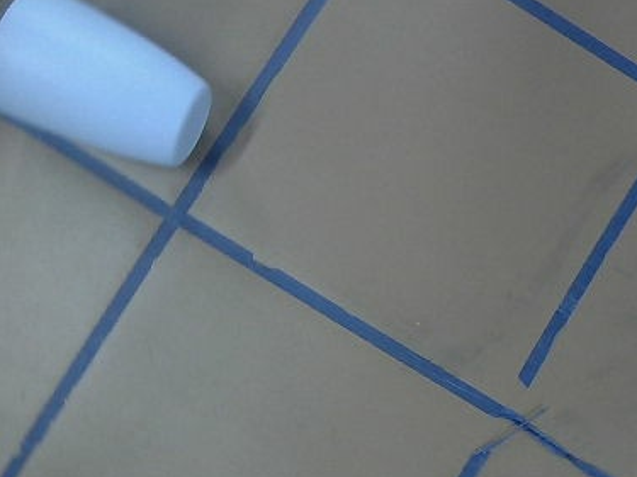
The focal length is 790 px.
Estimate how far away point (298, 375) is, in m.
0.50
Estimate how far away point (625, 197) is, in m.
0.52
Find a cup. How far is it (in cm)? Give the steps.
Location: (68, 70)
Edges: (70, 138), (125, 27)
Size in the image = sqrt((125 - 70)^2 + (138 - 27)^2) = 124 px
Physical size ≈ 7.1 cm
Depth = focal length * physical size / size in the image = 790 * 7.1 / 124 = 45.2 cm
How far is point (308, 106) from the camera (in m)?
0.51
